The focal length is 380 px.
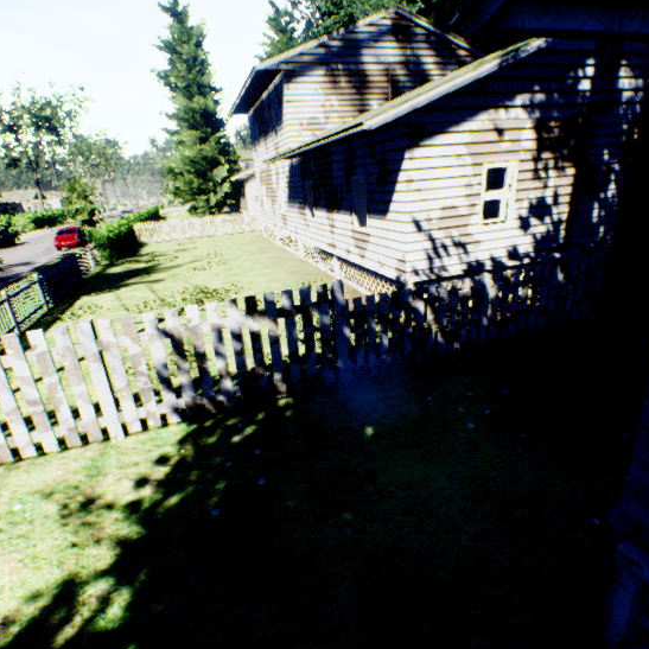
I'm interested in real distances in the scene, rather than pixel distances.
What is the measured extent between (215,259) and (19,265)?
46.0 feet

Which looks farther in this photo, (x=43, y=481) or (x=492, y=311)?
(x=492, y=311)

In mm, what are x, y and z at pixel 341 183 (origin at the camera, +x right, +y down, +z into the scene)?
(516, -4531, 12135)

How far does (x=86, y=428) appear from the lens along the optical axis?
5.67 m

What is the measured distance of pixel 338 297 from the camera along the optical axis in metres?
6.30

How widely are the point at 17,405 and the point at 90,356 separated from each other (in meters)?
1.17

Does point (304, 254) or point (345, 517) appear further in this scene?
point (304, 254)

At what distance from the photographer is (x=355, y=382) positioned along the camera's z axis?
702 cm

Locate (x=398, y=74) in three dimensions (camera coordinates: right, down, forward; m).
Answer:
(3.38, -11.58, 17.46)

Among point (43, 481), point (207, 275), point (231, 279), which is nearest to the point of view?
point (43, 481)

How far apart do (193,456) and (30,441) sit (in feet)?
7.81

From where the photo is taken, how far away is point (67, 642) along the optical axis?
325 cm

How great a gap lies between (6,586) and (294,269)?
13807 mm

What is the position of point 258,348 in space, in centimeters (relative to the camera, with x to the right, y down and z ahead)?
(-108, 38, 612)

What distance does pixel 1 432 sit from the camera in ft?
17.2

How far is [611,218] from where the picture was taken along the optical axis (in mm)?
11010

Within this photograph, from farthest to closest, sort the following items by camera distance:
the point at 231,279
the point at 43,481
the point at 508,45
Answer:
the point at 508,45, the point at 231,279, the point at 43,481

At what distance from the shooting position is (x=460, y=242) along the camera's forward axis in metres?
9.59

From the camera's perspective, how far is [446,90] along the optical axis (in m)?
7.72

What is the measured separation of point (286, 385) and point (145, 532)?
3364 millimetres

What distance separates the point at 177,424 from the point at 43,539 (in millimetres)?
2212

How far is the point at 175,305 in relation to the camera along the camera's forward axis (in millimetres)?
12448
